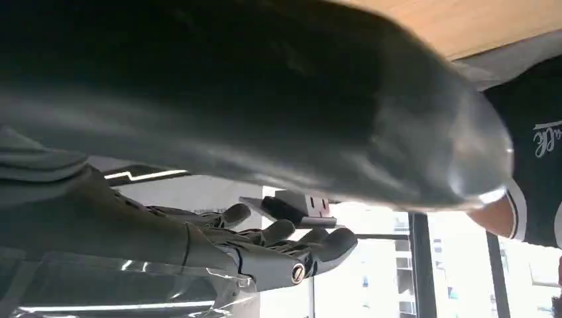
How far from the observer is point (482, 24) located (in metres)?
0.41

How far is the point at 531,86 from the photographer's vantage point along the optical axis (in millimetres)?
612

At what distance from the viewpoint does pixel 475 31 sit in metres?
0.43

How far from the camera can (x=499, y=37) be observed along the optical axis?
446 millimetres

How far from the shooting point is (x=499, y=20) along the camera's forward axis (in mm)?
400

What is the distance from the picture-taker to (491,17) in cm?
39.3
